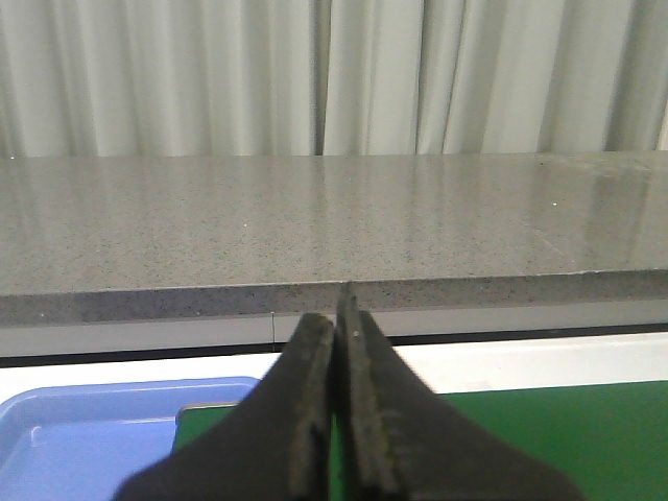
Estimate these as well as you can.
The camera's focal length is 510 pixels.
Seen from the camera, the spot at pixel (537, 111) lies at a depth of 118.0 cm.
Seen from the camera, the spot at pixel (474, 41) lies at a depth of 110.4 cm.
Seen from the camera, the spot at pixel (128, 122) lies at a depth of 113.1 cm.
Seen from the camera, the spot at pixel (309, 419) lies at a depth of 7.5 cm.
